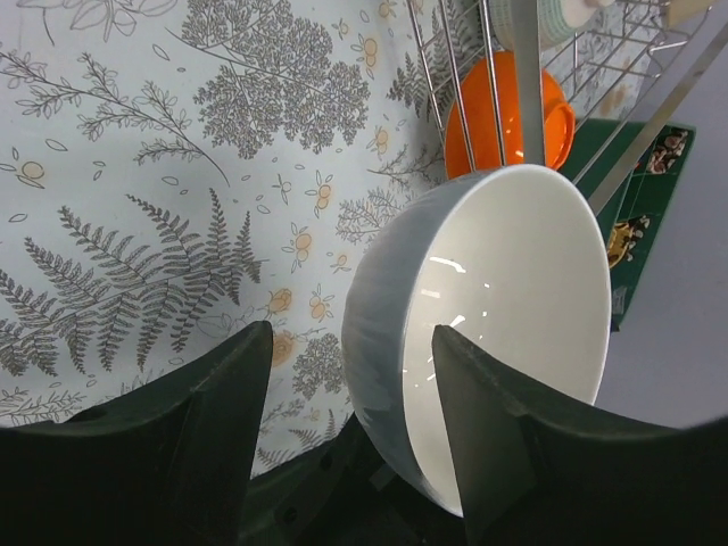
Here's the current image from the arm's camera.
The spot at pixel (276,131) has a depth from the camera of 10.2 inches.
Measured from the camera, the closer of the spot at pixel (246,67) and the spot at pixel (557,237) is the spot at pixel (557,237).
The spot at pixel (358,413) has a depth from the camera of 5.5 inches.
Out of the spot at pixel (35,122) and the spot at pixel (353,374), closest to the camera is the spot at pixel (353,374).
